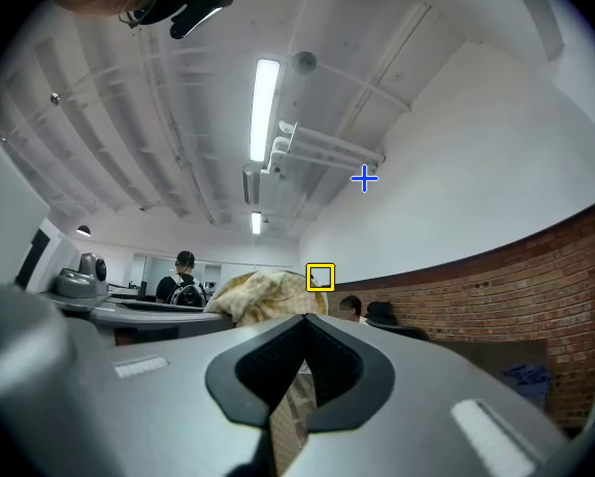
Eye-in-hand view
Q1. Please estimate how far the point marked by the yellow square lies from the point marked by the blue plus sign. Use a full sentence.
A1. The point marked by the yellow square and the point marked by the blue plus sign are 2.27m apart.

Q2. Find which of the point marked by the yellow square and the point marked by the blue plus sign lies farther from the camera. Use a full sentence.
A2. Looking at the point marked by the yellow square and the point marked by the blue plus sign, the one further back is the point marked by the yellow square.

